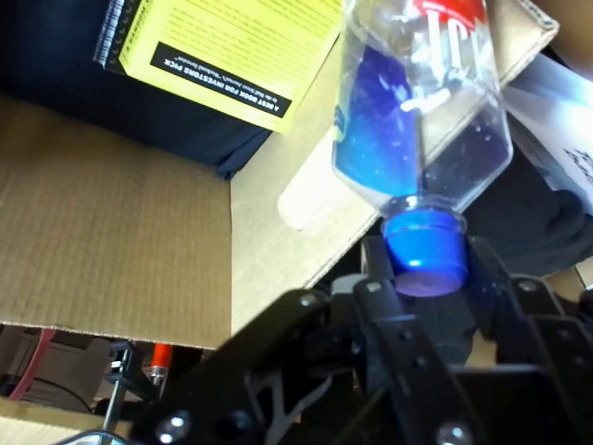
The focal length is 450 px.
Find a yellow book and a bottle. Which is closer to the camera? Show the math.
Yellow book: pixel (231, 53), depth ≈ 37.2 cm
Bottle: pixel (424, 150), depth ≈ 16.3 cm
Comparison: 16.3 < 37.2
Closer: bottle
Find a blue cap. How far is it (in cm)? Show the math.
Position in the image: (424, 237)
Edges: (419, 210), (434, 296)
Span in pixels = √((434 - 419)² + (296 - 210)²) = 87 px
Real span ≈ 3.1 cm
Depth = focal length · real span / span in pixels = 450 · 3.1 / 87 = 16.0 cm
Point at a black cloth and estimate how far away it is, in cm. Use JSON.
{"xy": [28, 45], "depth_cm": 35.9}
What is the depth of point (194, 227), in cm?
42.2
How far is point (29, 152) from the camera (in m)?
0.376
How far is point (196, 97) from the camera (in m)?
0.383
